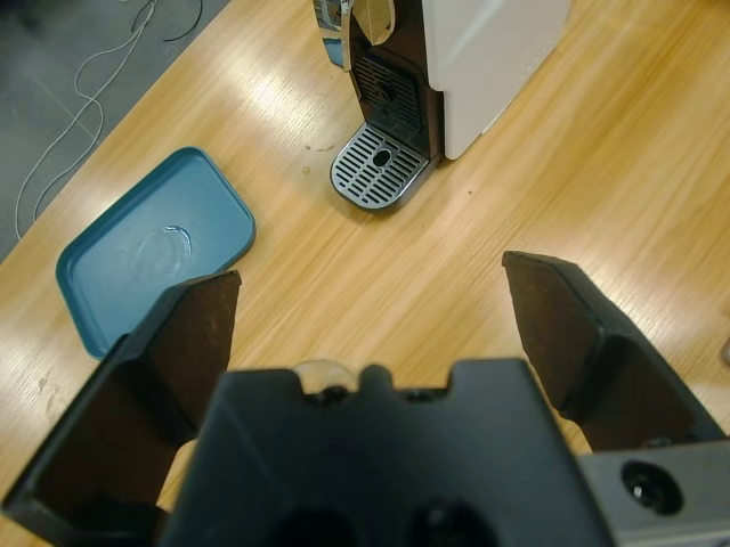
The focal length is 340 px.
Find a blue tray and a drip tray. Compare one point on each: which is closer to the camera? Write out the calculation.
Blue tray: at (180, 225), depth ≈ 39.6 cm
Drip tray: at (376, 170), depth ≈ 32.9 cm
Compare the depths: 32.9 < 39.6
Closer to the camera: drip tray
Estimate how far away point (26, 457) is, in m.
0.373
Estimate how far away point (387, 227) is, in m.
0.343
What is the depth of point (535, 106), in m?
0.337
